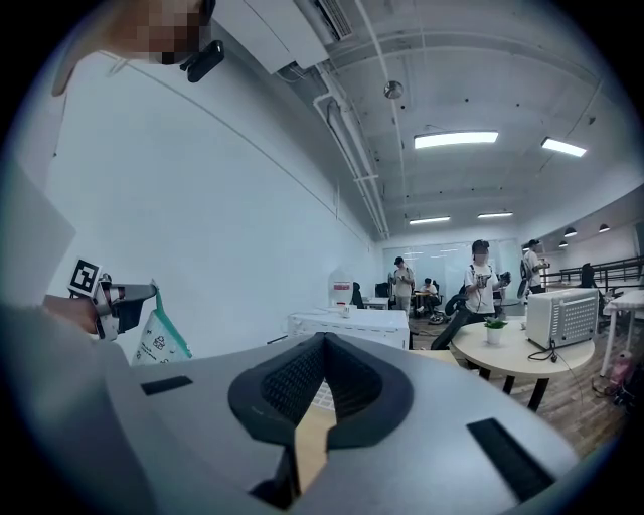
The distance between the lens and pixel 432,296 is 4018 millimeters.
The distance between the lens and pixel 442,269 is 4289 millimeters.
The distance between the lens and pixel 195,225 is 623 millimeters.
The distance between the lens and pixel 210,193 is 689 millimeters.
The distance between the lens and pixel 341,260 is 2381 millimeters.
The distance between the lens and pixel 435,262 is 4420 millimeters.
